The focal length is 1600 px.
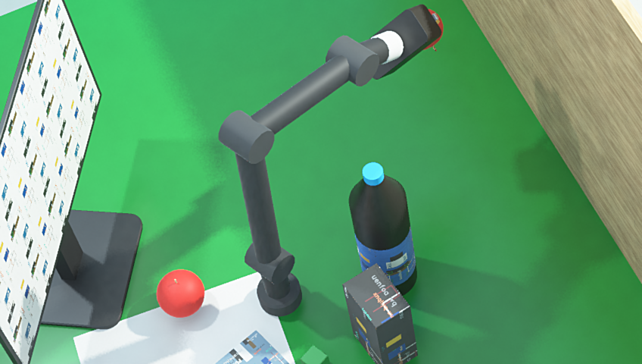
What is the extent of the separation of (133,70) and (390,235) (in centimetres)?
71.4

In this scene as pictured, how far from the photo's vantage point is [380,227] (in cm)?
240.9

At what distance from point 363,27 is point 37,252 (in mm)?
780

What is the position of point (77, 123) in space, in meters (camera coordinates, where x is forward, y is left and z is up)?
(2.605, 0.396, 0.095)

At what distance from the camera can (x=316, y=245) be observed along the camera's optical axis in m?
2.666

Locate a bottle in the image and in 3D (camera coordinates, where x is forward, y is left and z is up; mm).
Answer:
[384,227], at (2408, -95, -68)

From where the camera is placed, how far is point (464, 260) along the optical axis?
8.582ft

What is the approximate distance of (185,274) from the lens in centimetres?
258.6

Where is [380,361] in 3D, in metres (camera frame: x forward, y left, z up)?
(2.488, -0.092, -0.278)

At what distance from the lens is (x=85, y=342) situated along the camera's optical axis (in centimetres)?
261.8

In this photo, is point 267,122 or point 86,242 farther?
point 86,242

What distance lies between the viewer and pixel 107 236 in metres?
2.712

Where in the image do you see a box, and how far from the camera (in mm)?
(380, 317), 2392 mm

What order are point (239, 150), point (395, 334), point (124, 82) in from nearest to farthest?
point (239, 150)
point (395, 334)
point (124, 82)

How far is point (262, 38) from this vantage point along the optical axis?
291.8cm

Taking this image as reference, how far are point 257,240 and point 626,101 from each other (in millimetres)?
593

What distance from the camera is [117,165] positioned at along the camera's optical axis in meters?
2.802

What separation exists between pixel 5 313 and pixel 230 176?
55.6 centimetres

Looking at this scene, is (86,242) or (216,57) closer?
(86,242)
